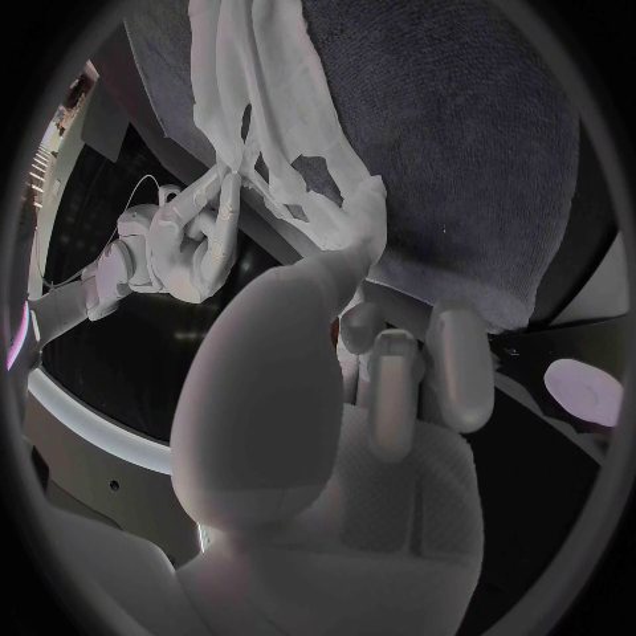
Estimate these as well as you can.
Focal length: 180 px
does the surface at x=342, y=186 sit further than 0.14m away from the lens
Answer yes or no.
no
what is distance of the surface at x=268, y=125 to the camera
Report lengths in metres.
0.078
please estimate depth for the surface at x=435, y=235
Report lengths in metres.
0.084
